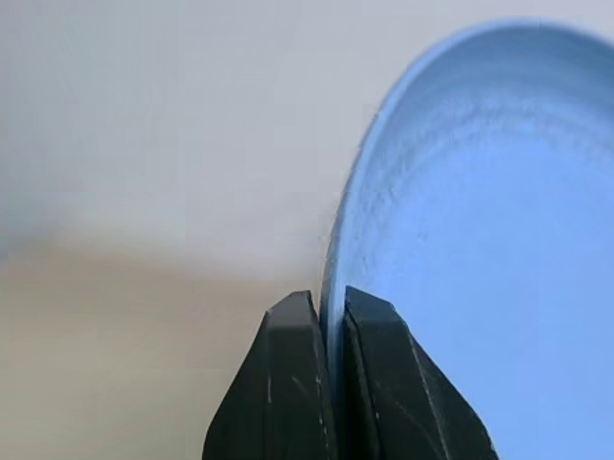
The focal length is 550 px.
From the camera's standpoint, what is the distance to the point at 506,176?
0.502 ft

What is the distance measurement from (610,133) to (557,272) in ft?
0.185

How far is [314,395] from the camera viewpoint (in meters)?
0.067

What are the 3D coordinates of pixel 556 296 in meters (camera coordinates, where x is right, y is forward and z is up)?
(0.067, 0.148, -0.018)

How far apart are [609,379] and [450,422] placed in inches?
4.10

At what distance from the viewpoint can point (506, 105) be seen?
0.157 m

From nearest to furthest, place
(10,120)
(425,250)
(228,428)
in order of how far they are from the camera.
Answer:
1. (228,428)
2. (425,250)
3. (10,120)

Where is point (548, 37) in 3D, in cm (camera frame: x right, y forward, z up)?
(6.7, 15.7, 5.3)

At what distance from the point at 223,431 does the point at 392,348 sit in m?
0.026

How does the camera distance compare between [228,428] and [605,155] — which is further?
[605,155]

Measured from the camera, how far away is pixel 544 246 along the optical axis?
151 mm

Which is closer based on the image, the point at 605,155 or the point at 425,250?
the point at 425,250

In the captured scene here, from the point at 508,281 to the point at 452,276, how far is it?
1.8 cm

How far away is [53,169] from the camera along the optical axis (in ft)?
2.764

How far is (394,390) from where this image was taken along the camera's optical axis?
6.9 centimetres

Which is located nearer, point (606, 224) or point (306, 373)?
point (306, 373)

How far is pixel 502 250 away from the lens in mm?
144

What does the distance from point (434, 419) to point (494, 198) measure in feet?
0.309

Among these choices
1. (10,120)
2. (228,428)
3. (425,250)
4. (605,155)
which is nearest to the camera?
(228,428)

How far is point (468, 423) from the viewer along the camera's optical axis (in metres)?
0.067

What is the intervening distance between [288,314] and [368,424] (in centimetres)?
2.2

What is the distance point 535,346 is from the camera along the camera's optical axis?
0.139 m

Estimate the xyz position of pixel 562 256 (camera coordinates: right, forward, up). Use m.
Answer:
(0.070, 0.154, -0.007)
